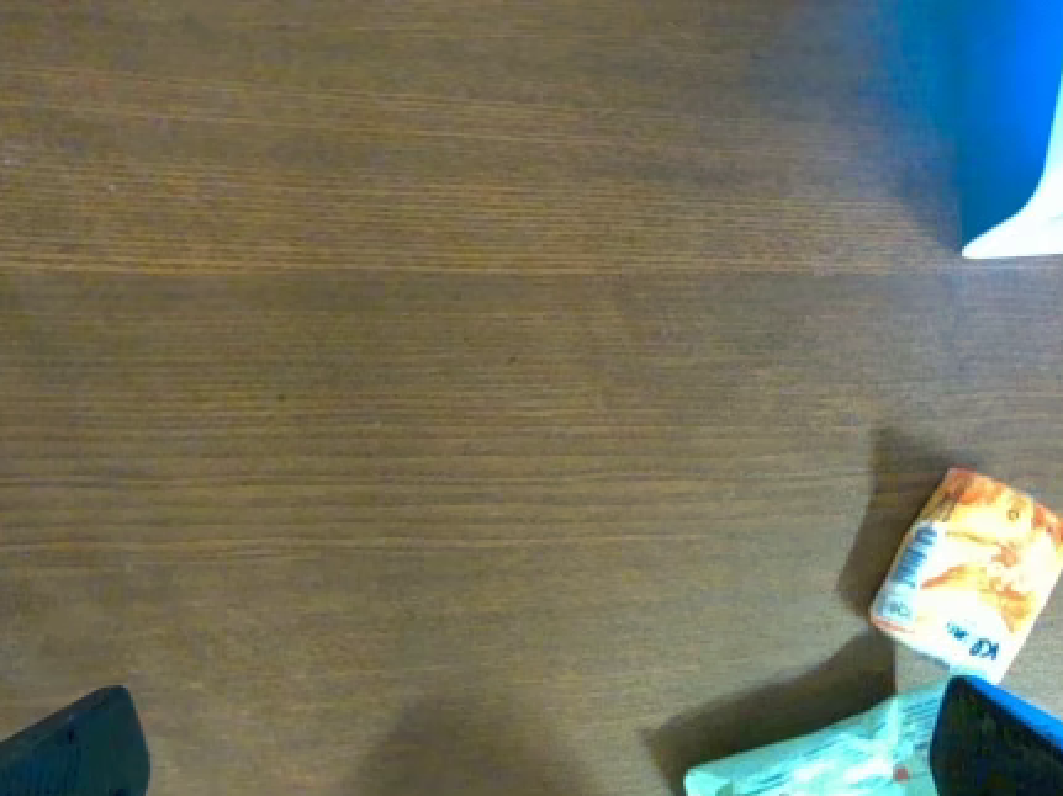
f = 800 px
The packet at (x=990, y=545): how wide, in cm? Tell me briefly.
6.0 centimeters or so.
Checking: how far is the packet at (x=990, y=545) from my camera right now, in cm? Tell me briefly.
Depth: 31.7 centimeters.
